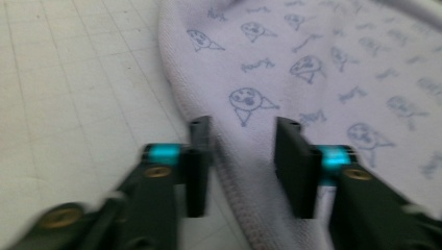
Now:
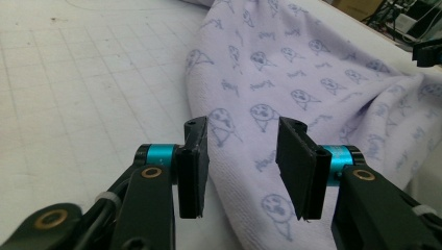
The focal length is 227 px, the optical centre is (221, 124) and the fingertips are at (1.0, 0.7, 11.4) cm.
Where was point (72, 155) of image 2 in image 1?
[87, 153]
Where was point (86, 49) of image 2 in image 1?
[102, 23]
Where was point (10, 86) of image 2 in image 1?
[17, 68]
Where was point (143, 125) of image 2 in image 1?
[170, 115]
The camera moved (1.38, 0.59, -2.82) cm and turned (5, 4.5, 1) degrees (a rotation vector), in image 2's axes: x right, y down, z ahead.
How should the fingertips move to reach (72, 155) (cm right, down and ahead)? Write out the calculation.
In image 1: (87, 153)
Lens distortion: small
With the camera's turn undone = (87, 153) rotated by (-5, -4.5, -1) degrees = (60, 178)
Shift in y = 178 - 155 = 23 px
Pixels from centre = 178 - 124 = 54 px
Depth = (focal length * move down - pixels from centre * move ahead) / shift = (227 * 0.59 - 54 * (-2.82)) / 23 = (133.93 - (-152.28)) / 23 = 286.21 / 23 = 12.4 cm
Right of the camera = (x - centre x) * depth / focal length = (72 - 221) * 12.4 / 227 = -8.1 cm
Down from the camera = (y - centre y) * depth / focal length = (155 - 124) * 12.4 / 227 = 1.7 cm
From the fingertips = (right, down, depth) - fingertips = (-8.1, 1.7, 12.4) - (1.0, 0.7, 11.4) = (-9.1, 1.0, 1.0) cm
Would closing now pinch that exact spot? no
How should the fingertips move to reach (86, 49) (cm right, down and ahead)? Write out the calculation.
In image 1: (102, 23)
Lens distortion: small
With the camera's turn undone = (102, 23) rotated by (-5, -4.5, -1) degrees = (81, 44)
Shift in x = 81 - 86 = -5 px, too small to triangulate
Depth: about 18.5 cm
Right of the camera = (x - centre x) * depth / focal length = (86 - 221) * 18.5 / 227 = -11.0 cm
Down from the camera = (y - centre y) * depth / focal length = (49 - 124) * 18.5 / 227 = -6.1 cm
From the fingertips = (right, down, depth) - fingertips = (-11.0, -6.1, 18.5) - (1.0, 0.7, 11.4) = (-12.0, -6.8, 7.1) cm
Would closing now pinch that exact spot? no
